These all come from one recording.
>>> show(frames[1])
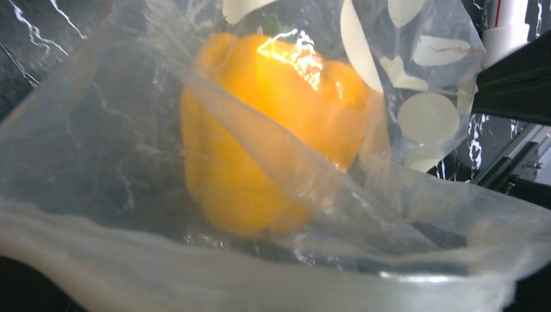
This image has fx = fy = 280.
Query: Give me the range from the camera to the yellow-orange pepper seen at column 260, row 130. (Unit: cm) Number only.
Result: 12.1
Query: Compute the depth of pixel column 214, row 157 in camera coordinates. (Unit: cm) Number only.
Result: 12.4
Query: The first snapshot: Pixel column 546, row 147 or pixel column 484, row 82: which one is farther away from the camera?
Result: pixel column 546, row 147
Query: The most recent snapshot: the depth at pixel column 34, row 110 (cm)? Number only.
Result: 11.2
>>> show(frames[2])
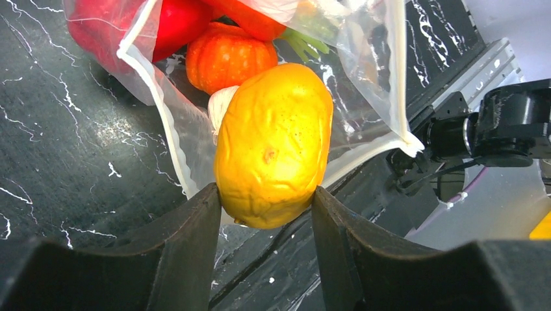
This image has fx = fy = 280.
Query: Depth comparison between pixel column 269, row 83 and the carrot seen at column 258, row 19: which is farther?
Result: carrot seen at column 258, row 19
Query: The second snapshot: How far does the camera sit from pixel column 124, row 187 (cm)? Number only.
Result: 24.9
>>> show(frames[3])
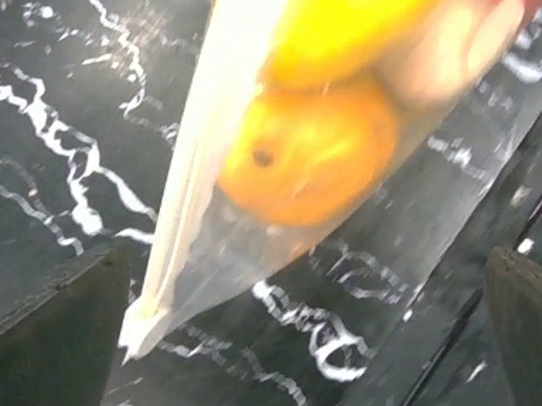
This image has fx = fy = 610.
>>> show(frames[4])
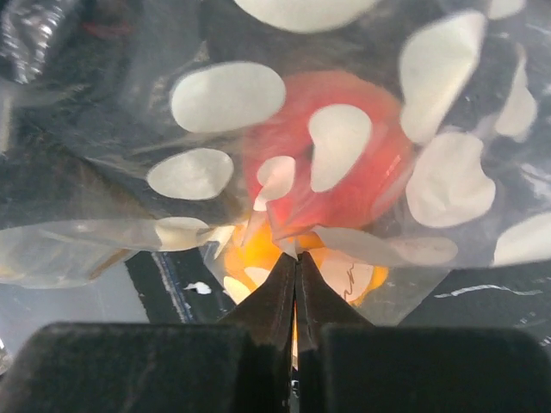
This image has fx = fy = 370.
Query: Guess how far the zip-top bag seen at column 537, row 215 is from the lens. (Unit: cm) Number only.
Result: 16.9
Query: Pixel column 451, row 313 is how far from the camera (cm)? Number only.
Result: 21.4
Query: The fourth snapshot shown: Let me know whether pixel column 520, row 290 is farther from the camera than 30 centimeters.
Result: no
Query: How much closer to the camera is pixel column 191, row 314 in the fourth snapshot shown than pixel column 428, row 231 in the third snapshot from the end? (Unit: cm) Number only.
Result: 6.9
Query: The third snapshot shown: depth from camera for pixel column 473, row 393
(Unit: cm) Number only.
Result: 34.4
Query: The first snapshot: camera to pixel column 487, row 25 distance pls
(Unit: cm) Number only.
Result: 27.3
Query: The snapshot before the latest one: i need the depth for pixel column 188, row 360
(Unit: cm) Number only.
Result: 36.2
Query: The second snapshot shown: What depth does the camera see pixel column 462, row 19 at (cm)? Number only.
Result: 48.3
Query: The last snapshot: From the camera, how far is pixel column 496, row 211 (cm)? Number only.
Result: 17.6
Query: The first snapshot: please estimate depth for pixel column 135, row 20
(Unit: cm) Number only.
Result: 12.4
